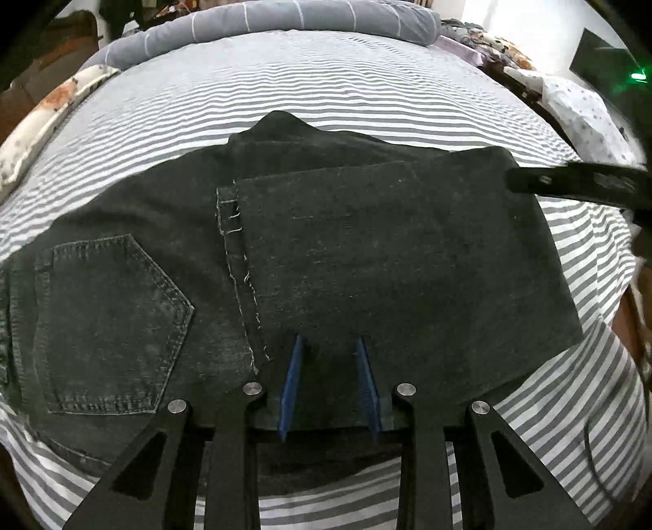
<question>i need the depth for point x=335, y=208
A. 14.2 cm B. 6.9 cm</question>
<answer>A.</answer>
<question>Quick one: the dark pants at x=366, y=261 or point x=278, y=426, which is farther out from the camera?
A. the dark pants at x=366, y=261 B. point x=278, y=426</question>
<answer>A.</answer>
<question>how far the dark pants at x=366, y=261 from point x=283, y=172
A. 7.9 cm B. 4.5 cm C. 14.1 cm</question>
<answer>A.</answer>
<question>Depth reading at point x=284, y=135?
A. 3.8 cm B. 16.9 cm C. 8.0 cm D. 35.8 cm</question>
<answer>B.</answer>
